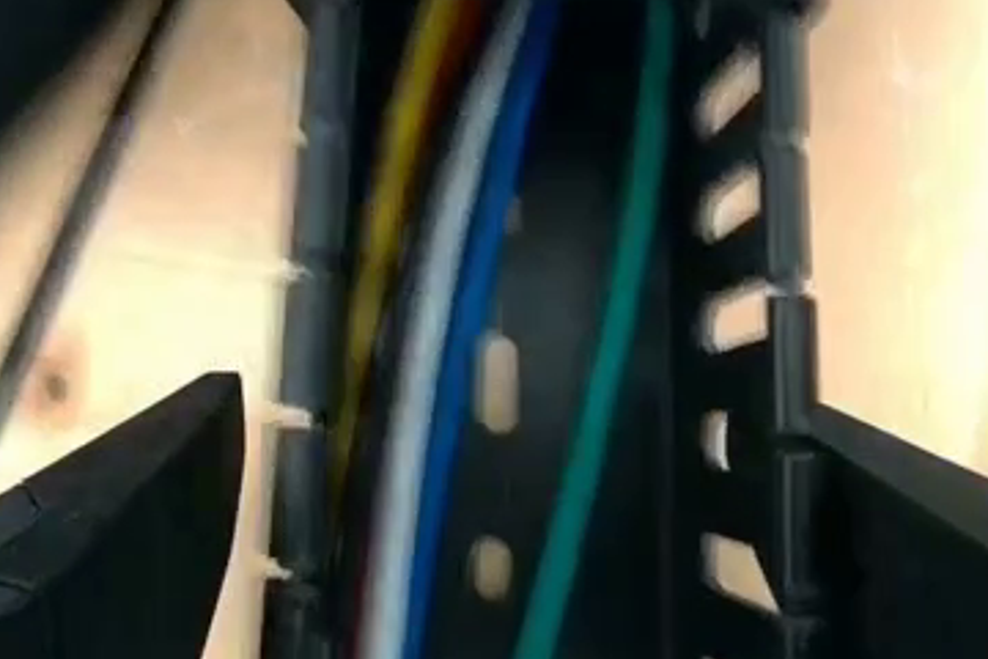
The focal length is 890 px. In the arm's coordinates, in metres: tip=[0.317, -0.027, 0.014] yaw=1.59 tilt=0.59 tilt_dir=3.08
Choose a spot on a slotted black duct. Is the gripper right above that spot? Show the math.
Slotted black duct: at (772, 314)
Spot straight below the gripper: (490, 430)
Gap right in the picture ≈ 0.025 m
Gap up in the picture ≈ 0.010 m
Picture right, in the arm's axes = (cos(yaw), sin(yaw)) = (cos(1.59), sin(1.59)) = (-0.019, 1.000)
Picture up, in the arm's axes = (-sin(yaw), cos(yaw)) = (-1.000, -0.019)
Move = gap right × picture right + gap up × picture up = 0.025 × (-0.019, 1.000) + 0.010 × (-1.000, -0.019) = (-0.010, 0.025) m
Target = tip + move = (0.317, -0.027) + (-0.010, 0.025) = (0.307, -0.002) m
Length of the move = √((-0.010)² + 0.025²) = 0.027 m
Lined up (within 0.02 m)? 0.027 ≥ 0.02, so no
